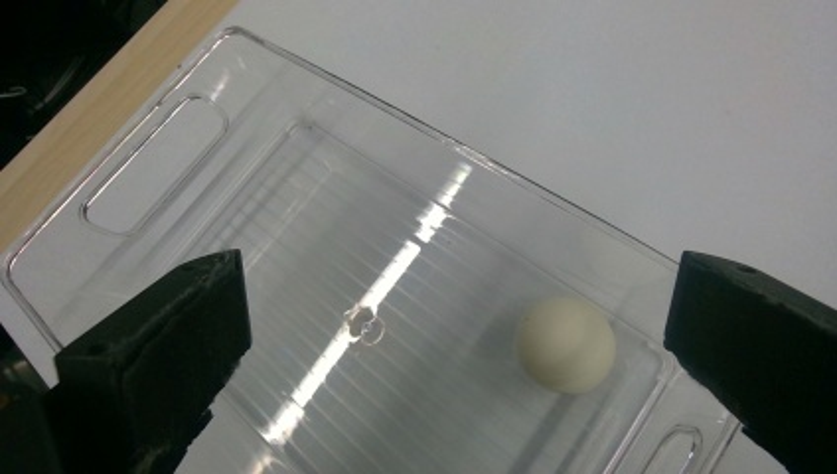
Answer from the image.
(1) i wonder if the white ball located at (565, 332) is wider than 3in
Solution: No
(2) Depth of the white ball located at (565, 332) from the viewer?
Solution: 6.6in
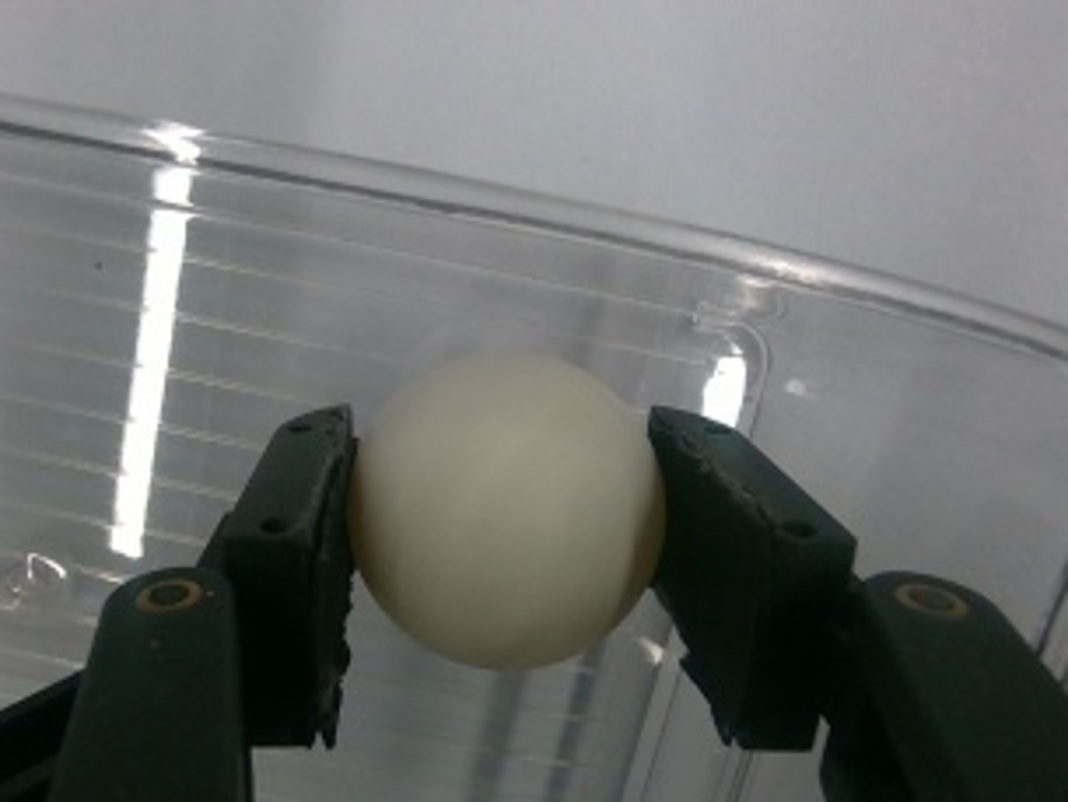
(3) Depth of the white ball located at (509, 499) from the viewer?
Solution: 3.0in
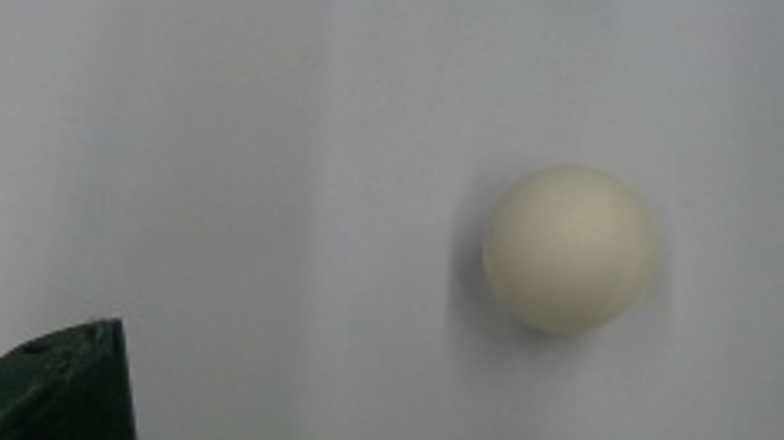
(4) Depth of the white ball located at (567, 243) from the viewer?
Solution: 6.1in
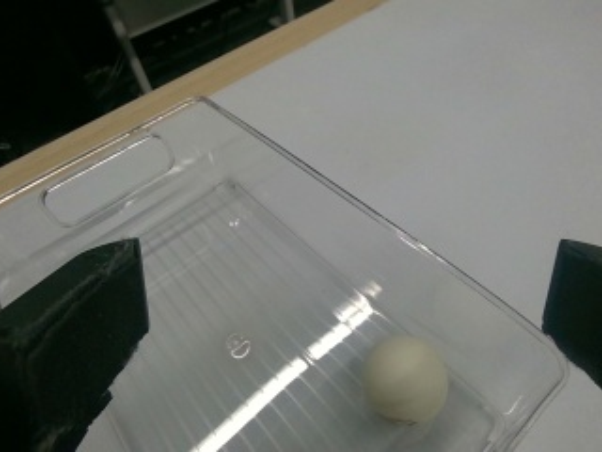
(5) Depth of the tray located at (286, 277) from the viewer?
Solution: 10.4in
